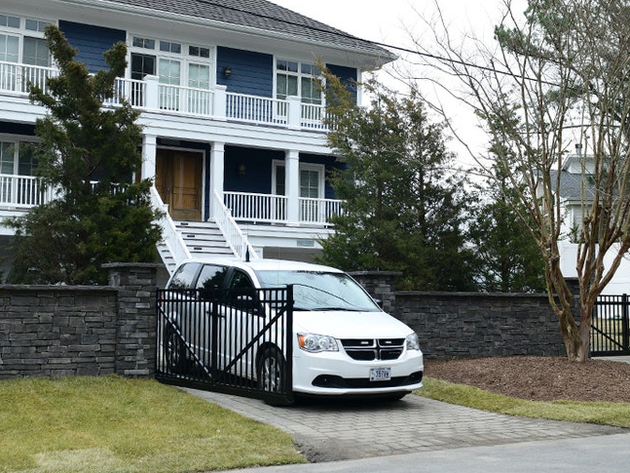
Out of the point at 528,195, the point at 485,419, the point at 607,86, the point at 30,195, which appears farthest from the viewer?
the point at 30,195

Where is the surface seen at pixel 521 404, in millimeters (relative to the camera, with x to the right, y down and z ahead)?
(2562, 2078, 11290)

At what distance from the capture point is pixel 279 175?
26.4 m

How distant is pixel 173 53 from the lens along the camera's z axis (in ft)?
80.2

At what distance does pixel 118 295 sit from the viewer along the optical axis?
12.2 m

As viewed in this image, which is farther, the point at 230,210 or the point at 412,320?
the point at 230,210

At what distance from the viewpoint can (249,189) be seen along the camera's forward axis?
84.3ft

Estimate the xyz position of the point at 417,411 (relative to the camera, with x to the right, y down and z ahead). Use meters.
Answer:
(1.23, 2.10, 11.00)

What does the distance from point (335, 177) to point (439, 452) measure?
9524mm

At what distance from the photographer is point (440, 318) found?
1523 centimetres

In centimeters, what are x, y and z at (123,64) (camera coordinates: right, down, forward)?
(-325, -291, 1537)

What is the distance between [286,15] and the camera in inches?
1090

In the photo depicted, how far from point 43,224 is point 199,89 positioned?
32.4ft

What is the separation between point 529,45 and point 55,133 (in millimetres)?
7508

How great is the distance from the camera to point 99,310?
1209 cm

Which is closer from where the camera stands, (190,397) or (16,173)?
(190,397)

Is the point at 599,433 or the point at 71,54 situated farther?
the point at 71,54

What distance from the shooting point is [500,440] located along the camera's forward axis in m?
9.22

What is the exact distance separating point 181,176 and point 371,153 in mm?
9244

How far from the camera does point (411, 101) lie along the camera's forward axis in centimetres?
1673

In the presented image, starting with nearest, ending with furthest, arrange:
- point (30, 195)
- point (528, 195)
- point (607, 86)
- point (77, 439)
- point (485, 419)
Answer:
point (77, 439) → point (485, 419) → point (607, 86) → point (528, 195) → point (30, 195)

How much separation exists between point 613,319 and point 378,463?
10304 mm

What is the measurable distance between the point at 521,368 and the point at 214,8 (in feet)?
50.7
